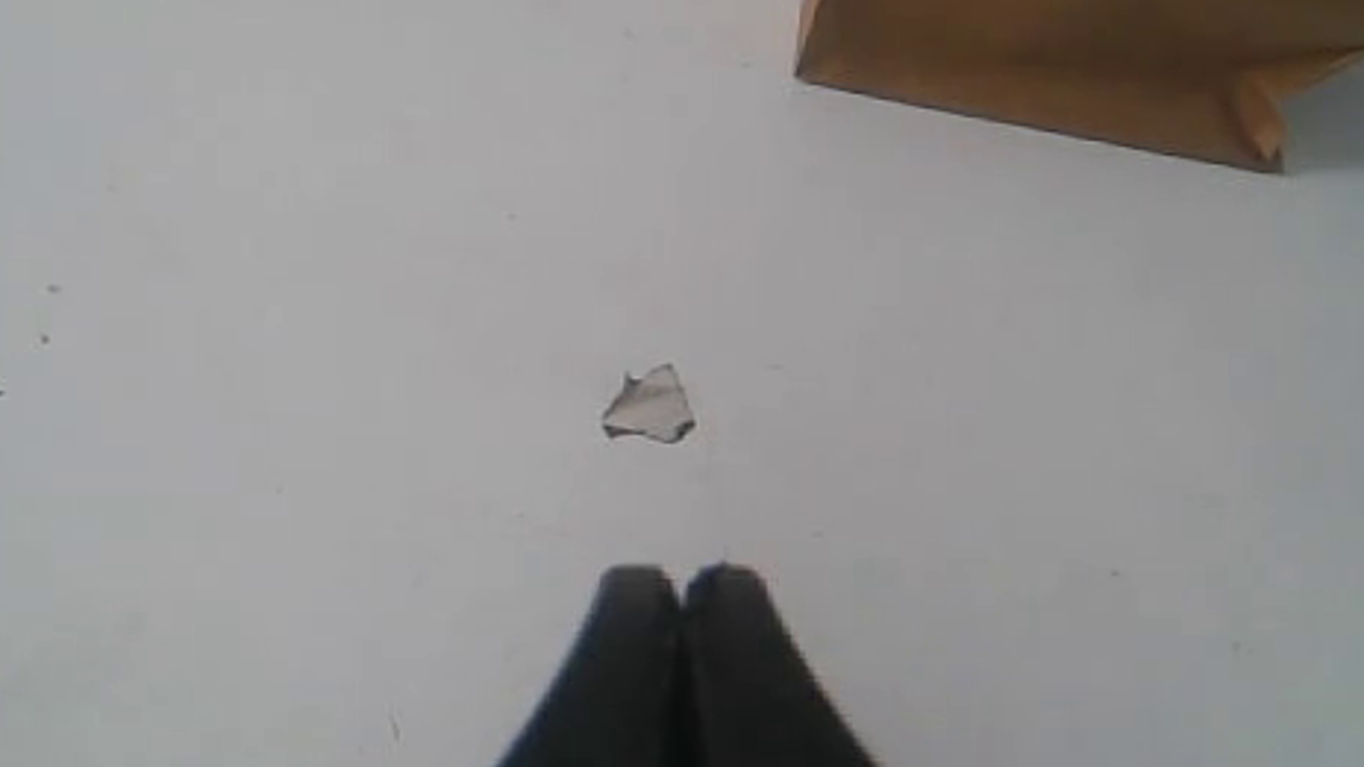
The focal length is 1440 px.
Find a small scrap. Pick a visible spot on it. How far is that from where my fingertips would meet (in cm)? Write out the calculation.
Where the fingertips would meet: at (680, 672), depth ≈ 12.0 cm
Small scrap: at (651, 401), depth ≈ 33.6 cm
Ahead = object depth − fingertip depth = 33.6 − 12.0 = 21.6 cm
Right of the fingertips ≈ -0.4 cm
Down from the fingertips ≈ -0.5 cm
Straight-line distance = √(ahead² + right² + down²) = √(21.6² + (-0.4)² + (-0.5)²) = 21.6 cm
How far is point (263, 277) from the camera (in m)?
0.34
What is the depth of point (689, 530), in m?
0.31
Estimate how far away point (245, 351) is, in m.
0.33
